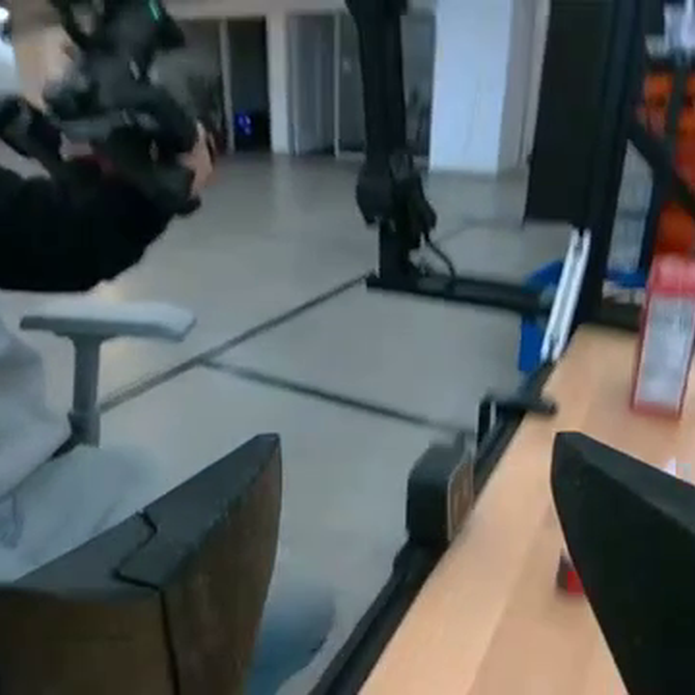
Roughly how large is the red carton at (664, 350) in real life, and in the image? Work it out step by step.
Real size ≈ 13.2 cm
Edges: (652, 411), (683, 258)
Apparent size = √((683 − 652)² + (411 − 258)²) = 156 px
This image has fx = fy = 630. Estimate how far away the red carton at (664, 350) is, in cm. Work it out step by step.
Depth = focal length × real size ÷ apparent size = 630 × 13.2 ÷ 156 = 53.3 cm
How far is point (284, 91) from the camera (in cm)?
609.8
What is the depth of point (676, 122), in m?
2.384
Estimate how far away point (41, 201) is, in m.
0.579
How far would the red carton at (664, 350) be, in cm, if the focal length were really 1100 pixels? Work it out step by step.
Depth = focal length × real size ÷ apparent size = 1100 × 13.2 ÷ 156 = 93.1 cm
